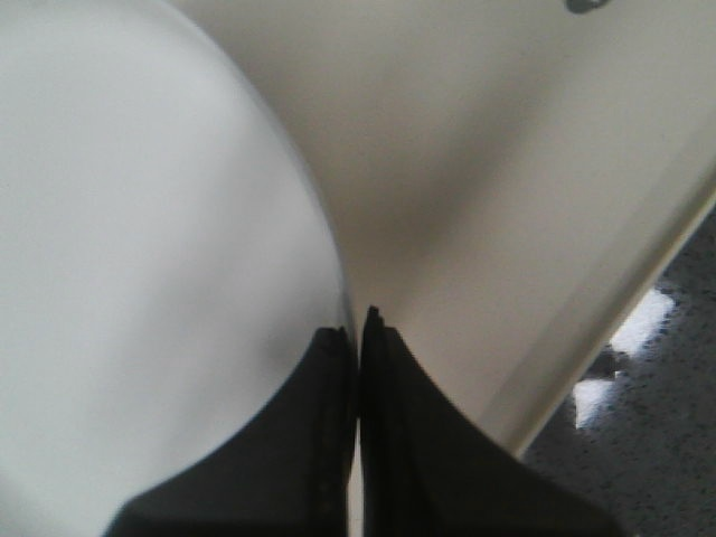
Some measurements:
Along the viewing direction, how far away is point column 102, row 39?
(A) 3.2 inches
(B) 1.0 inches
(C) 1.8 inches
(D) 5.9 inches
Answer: (D)
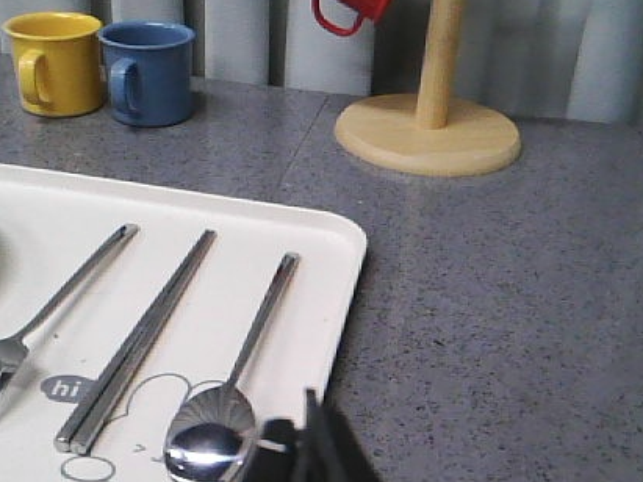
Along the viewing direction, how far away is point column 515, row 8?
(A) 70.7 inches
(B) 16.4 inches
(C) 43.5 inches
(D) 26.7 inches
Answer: (D)
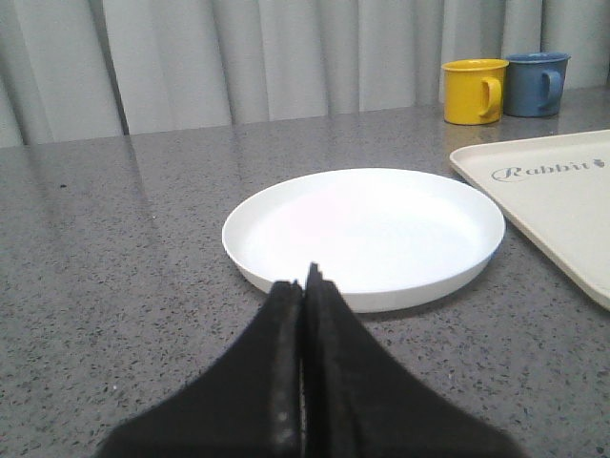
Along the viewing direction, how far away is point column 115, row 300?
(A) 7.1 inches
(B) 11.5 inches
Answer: (B)
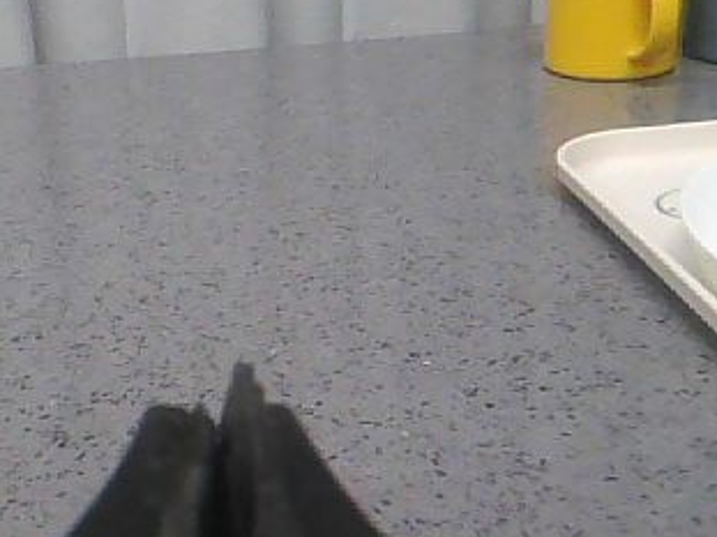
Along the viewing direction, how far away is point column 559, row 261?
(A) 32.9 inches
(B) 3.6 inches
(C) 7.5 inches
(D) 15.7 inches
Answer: (D)
